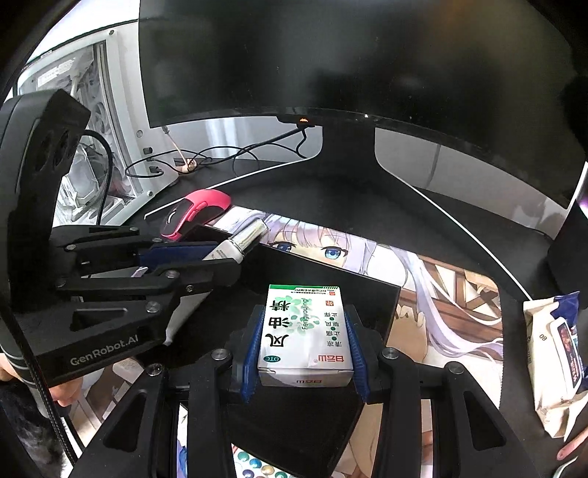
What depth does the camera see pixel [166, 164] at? approximately 377 mm
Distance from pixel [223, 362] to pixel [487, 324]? approximately 242 mm
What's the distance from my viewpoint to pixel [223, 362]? approximately 73 mm
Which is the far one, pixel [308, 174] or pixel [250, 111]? pixel [308, 174]
